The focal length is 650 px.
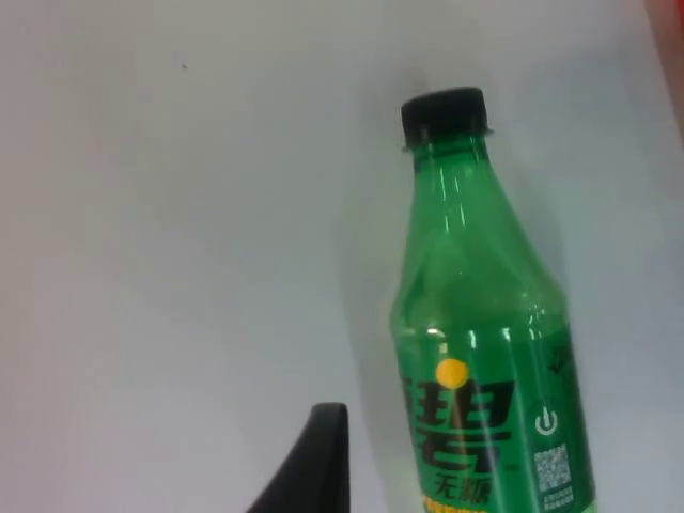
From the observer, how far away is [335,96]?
0.849 feet

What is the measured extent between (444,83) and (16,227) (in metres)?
0.175

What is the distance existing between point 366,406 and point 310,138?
0.360 feet

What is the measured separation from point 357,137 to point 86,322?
0.129 m

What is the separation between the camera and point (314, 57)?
25.8 cm

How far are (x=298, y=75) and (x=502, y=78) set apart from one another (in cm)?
8.1

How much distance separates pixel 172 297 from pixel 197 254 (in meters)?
0.019

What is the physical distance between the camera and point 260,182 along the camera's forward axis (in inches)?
10.19

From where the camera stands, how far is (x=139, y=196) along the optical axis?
0.842ft

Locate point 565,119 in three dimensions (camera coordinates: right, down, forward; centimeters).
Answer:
(8.8, -6.0, 26.4)

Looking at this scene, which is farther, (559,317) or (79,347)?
(79,347)

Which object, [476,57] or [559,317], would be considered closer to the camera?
[559,317]

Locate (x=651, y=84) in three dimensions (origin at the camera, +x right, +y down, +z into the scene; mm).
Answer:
(122, -73, 265)

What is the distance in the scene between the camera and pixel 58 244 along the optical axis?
25.6cm

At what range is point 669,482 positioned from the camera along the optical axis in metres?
0.273

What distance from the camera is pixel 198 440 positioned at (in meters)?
0.263

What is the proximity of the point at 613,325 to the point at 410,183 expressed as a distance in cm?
10.1

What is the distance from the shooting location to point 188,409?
262 millimetres

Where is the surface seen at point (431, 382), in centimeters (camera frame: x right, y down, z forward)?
(2.8, 3.8, 21.6)

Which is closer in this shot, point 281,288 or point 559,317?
point 559,317

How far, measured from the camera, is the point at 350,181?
26.1cm
